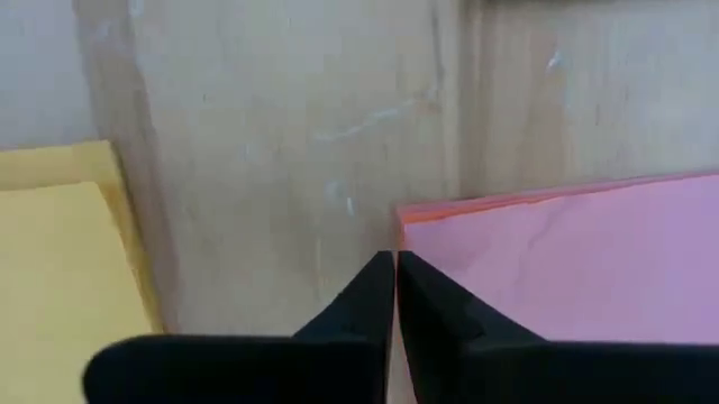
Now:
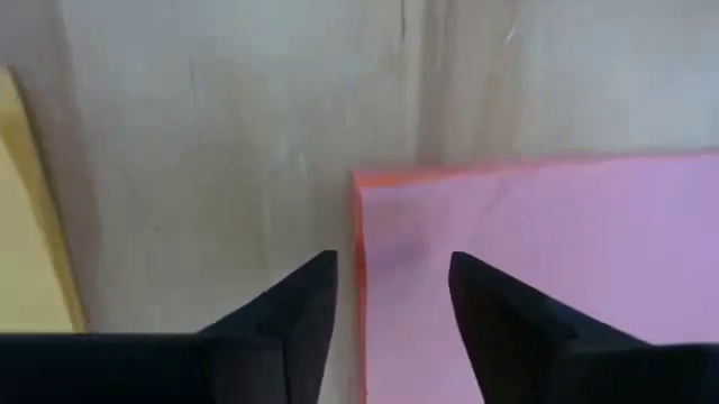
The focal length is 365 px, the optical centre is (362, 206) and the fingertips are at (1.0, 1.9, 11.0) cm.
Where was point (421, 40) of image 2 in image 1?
[458, 82]
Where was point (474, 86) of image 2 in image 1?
[514, 120]
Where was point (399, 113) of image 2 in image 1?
[438, 151]
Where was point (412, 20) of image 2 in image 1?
[449, 66]
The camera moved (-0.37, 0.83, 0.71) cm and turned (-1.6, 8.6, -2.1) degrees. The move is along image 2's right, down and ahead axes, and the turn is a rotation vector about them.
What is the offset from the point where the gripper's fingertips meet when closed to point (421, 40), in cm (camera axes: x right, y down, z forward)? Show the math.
Same point in image 1: (458, 82)
Lens distortion: small
With the camera's turn undone = (458, 82) rotated by (1.6, -8.6, 2.1) degrees = (406, 77)
Parallax in y = 77 − 40 = 37 px
Pixels from centre = 77 − 206 = -129 px
Depth = (focal length × move down − pixels from centre × move ahead) ÷ parallax = (365 × 0.83 − (-129) × 0.71) ÷ 37 = (302.95 − (-91.59)) ÷ 37 = 394.54 ÷ 37 = 10.7 cm
Right of the camera = (x − centre x) × depth ÷ focal length = (421 − 362) × 10.7 ÷ 365 = 1.7 cm
Down from the camera = (y − centre y) × depth ÷ focal length = (40 − 206) × 10.7 ÷ 365 = -4.9 cm
Offset = (right, down, depth) − fingertips = (1.7, -4.9, 10.7) − (1.0, 1.9, 11.0) = (0.7, -6.8, -0.3) cm
Between the fingers? no
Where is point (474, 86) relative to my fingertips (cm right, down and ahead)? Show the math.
Same point in image 1: (514, 120)
Lens distortion: small
With the camera's turn undone = (514, 120) rotated by (1.6, -8.6, 2.1) degrees = (457, 118)
Parallax in y = 118 − 86 = 32 px
Pixels from centre = 118 − 206 = -88 px
Depth = (focal length × move down − pixels from centre × move ahead) ÷ parallax = (365 × 0.83 − (-88) × 0.71) ÷ 32 = (302.95 − (-62.48)) ÷ 32 = 365.43 ÷ 32 = 11.4 cm
Right of the camera = (x − centre x) × depth ÷ focal length = (474 − 362) × 11.4 ÷ 365 = 3.5 cm
Down from the camera = (y − centre y) × depth ÷ focal length = (86 − 206) × 11.4 ÷ 365 = -3.7 cm
Offset = (right, down, depth) − fingertips = (3.5, -3.7, 11.4) − (1.0, 1.9, 11.0) = (2.5, -5.6, 0.4) cm
Between the fingers? no
